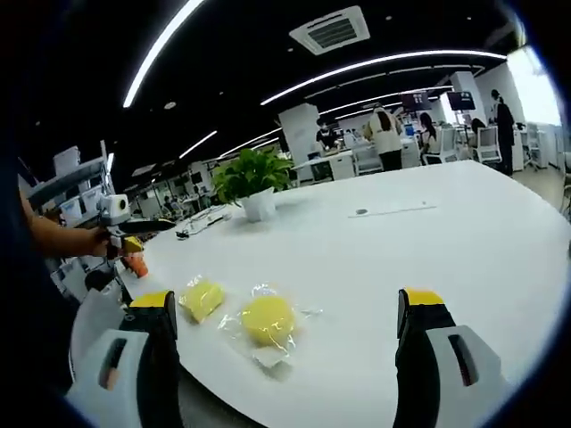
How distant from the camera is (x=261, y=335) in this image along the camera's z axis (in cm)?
22.1

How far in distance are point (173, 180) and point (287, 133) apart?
413.6 centimetres

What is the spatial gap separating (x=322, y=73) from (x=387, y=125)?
6.926 feet

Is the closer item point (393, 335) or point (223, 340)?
point (393, 335)

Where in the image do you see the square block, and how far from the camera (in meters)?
(204, 297), 0.328 meters

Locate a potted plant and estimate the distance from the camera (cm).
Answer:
(247, 181), 76.8 cm

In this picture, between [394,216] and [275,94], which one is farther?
[275,94]

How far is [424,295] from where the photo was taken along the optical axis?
0.240 feet

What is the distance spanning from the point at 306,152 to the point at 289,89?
2.091 m

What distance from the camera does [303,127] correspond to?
521.4 centimetres

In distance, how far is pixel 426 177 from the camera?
66.8 cm

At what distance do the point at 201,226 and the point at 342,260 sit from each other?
1048 mm

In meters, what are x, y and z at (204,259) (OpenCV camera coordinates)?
(-0.301, 0.177, 0.630)

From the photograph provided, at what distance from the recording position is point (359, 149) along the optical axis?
3.013m

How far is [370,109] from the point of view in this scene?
5102 mm

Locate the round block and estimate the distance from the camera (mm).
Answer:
(267, 318), 233 mm

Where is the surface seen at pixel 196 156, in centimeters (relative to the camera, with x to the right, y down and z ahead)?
(-298.9, -180.8, 556.2)

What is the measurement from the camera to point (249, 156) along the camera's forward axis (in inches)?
29.29

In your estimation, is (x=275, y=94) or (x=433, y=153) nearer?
(x=433, y=153)

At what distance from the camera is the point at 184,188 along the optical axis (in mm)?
5602
